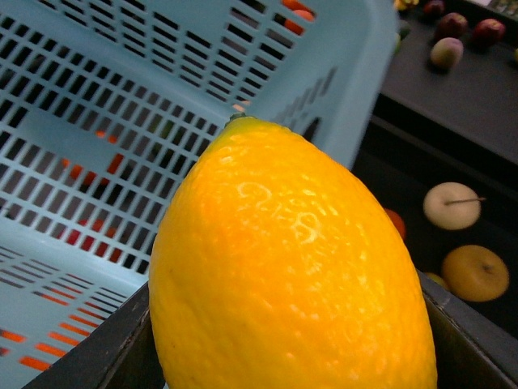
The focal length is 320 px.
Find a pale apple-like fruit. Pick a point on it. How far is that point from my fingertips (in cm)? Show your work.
Where the fingertips would meet: at (284, 270), depth: about 10.0 cm
Pale apple-like fruit: at (452, 205), depth: about 53.9 cm
Ahead = object depth - fingertip depth = 53.9 - 10.0 = 43.9 cm
Right of the fingertips: about 31.9 cm
Down from the fingertips: about -1.1 cm
Total distance = sqrt(ahead^2 + right^2 + down^2) = sqrt(43.9^2 + 31.9^2 + (-1.1)^2) = 54.3 cm
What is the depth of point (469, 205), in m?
0.533
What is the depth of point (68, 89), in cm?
30.9
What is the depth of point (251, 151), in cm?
7.1
